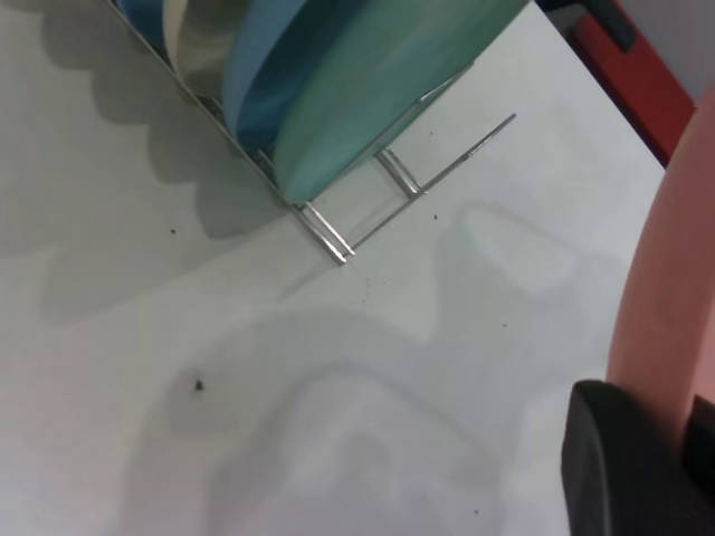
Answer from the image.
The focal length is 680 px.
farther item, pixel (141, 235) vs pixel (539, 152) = pixel (539, 152)
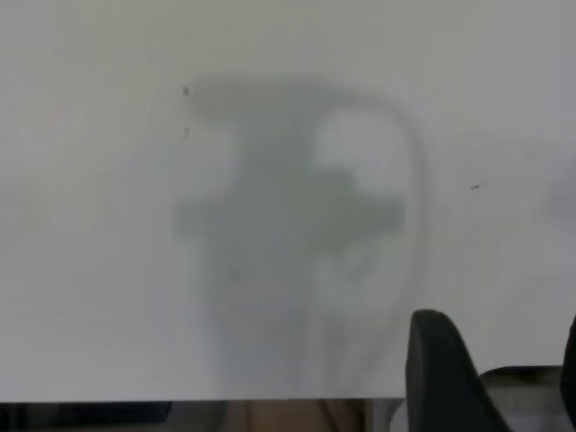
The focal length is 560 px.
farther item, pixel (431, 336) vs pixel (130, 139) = pixel (130, 139)
